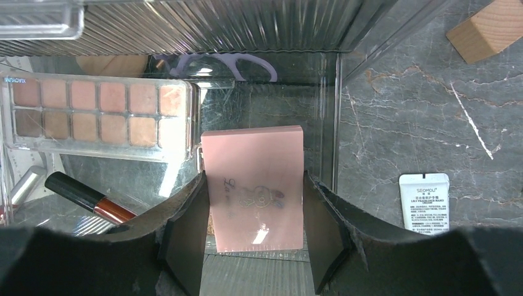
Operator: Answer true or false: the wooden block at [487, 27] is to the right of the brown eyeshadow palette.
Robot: true
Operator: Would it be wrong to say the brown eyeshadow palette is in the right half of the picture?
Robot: yes
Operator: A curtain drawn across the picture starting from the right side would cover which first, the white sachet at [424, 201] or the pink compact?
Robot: the white sachet
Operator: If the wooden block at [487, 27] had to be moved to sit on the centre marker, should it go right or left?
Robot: left
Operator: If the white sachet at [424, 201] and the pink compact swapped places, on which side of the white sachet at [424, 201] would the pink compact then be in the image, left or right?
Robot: right
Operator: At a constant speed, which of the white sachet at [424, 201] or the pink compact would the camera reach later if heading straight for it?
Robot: the white sachet
